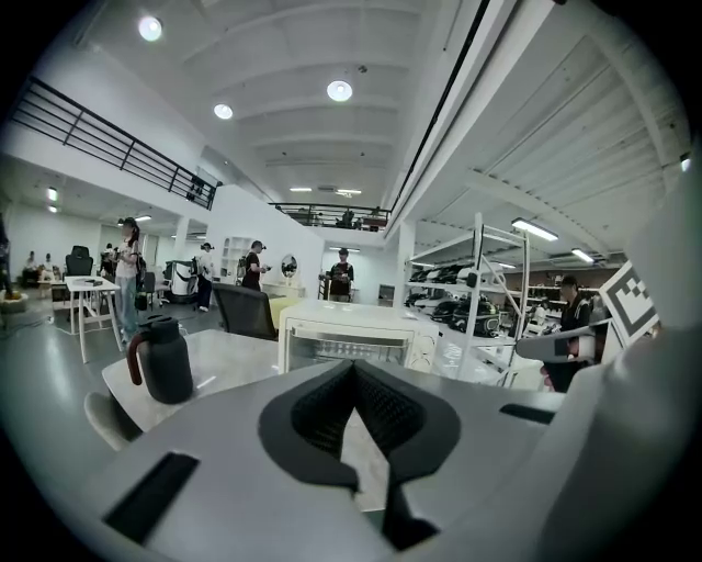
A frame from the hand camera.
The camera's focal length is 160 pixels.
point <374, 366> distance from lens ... 10 centimetres.
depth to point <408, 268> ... 301 centimetres.
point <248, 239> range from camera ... 387 centimetres.
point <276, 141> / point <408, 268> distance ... 590 centimetres.
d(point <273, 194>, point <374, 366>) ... 744 centimetres.
